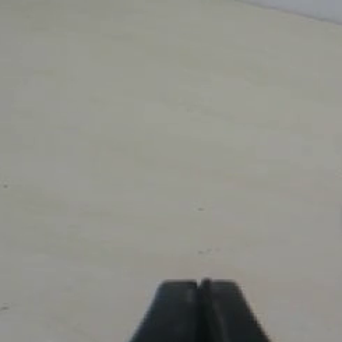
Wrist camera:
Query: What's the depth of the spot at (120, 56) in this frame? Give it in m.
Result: 0.544
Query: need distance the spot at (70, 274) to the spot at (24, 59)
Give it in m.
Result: 0.218
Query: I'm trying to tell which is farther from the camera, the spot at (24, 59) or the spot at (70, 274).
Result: spot at (24, 59)
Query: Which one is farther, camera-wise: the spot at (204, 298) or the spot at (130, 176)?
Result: spot at (130, 176)
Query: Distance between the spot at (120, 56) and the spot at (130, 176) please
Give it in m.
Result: 0.152
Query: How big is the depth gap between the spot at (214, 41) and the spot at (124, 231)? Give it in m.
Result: 0.205
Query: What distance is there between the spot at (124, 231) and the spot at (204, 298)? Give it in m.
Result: 0.281
